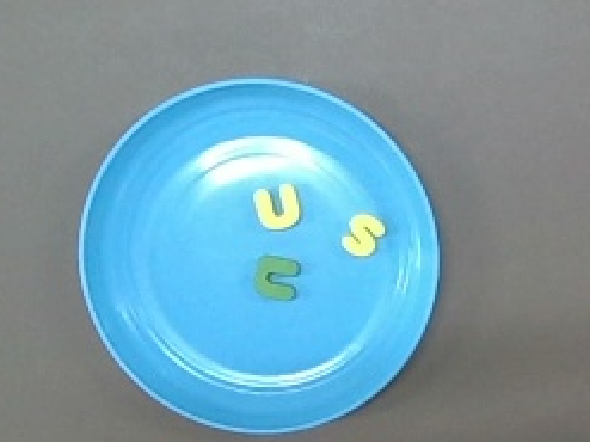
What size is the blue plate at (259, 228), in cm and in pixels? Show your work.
Actual size ≈ 19.8 cm
Edge pixels: (80, 255), (438, 255)
Size in pixels = 438 - 80 = 358 px
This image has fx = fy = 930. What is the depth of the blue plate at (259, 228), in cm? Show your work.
Depth = focal length · actual size / size in pixels = 930 · 19.8 / 358 = 51.4 cm
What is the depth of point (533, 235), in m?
0.54
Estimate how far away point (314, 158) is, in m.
0.52
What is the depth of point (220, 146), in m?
0.52
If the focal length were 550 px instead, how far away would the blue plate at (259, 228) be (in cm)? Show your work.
Depth = focal length · actual size / size in pixels = 550 · 19.8 / 358 = 30.4 cm
